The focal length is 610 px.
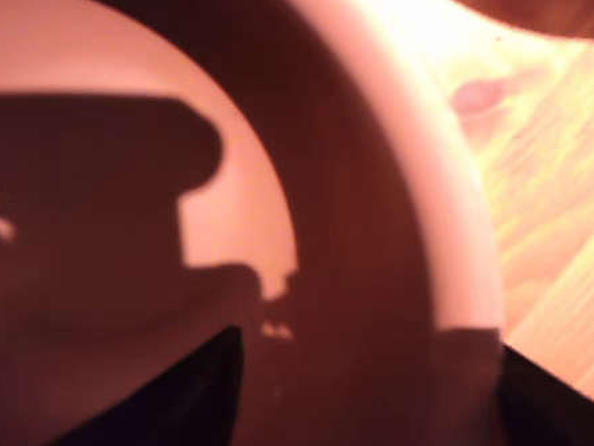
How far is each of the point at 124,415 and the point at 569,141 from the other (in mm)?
171

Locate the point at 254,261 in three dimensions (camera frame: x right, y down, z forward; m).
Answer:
(-0.013, 0.012, 0.191)

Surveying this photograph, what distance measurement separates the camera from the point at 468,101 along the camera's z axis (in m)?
0.198

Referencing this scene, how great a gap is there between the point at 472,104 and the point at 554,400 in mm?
126

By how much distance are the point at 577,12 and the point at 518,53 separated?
2.3cm

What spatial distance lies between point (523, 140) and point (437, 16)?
0.168 ft

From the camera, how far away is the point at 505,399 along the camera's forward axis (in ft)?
0.332

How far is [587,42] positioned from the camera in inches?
7.67

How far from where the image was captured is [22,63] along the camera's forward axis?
0.548 ft

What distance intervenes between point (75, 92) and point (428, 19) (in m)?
0.108

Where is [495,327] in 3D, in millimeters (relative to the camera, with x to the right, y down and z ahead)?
(33, 18, 102)

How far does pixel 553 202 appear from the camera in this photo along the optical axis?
0.210 metres

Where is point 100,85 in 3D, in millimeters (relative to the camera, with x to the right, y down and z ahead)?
(-55, -39, 172)

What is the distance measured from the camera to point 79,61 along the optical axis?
16.8 centimetres

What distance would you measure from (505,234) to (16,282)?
16.1 cm

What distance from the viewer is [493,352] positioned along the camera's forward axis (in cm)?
10.3

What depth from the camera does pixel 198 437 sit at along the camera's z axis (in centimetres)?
10.6

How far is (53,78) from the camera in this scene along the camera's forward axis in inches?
6.70
